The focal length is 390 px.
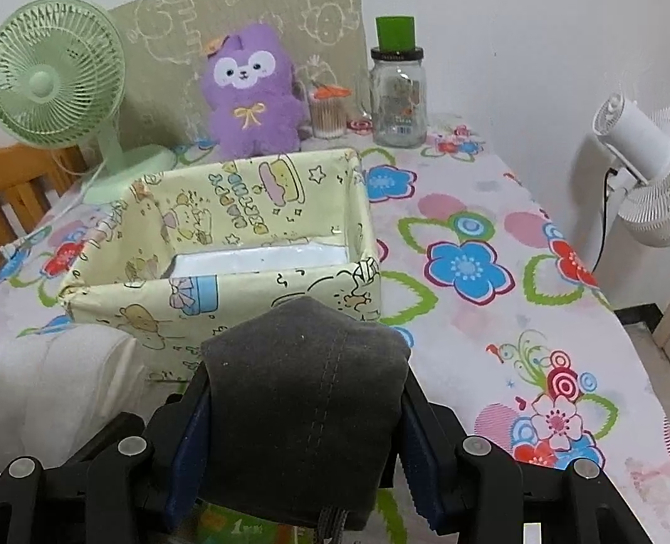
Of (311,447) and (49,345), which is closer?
(311,447)

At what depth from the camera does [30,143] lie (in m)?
0.39

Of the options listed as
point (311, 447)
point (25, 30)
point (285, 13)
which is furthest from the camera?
point (285, 13)

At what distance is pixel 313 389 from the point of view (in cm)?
9.9

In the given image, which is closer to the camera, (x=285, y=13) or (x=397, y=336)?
(x=397, y=336)

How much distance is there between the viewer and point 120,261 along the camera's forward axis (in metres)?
0.26

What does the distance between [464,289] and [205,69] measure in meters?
0.48

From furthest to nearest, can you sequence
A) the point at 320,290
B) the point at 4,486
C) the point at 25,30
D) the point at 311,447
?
1. the point at 25,30
2. the point at 320,290
3. the point at 311,447
4. the point at 4,486

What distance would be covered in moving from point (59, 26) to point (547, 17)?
2.447ft

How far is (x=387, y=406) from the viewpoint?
96 millimetres

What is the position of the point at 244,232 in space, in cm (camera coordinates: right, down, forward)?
(-8.1, -3.5, 33.7)

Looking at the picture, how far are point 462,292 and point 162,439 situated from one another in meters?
0.27

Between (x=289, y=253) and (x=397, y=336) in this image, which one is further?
(x=289, y=253)

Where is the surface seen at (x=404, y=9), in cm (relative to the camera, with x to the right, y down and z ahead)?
(11.9, -41.7, 50.5)

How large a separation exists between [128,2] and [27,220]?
20.81 inches

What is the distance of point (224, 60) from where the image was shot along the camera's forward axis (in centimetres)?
48.5

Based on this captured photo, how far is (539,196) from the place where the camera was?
73.7cm

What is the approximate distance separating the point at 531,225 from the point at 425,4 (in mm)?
404

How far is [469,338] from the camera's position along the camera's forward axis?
0.27 metres

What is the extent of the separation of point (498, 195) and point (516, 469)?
40.0 centimetres

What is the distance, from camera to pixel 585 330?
260mm

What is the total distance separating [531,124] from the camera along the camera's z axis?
2.076 ft

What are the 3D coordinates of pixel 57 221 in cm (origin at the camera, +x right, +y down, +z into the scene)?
(-41.9, -7.8, 47.3)
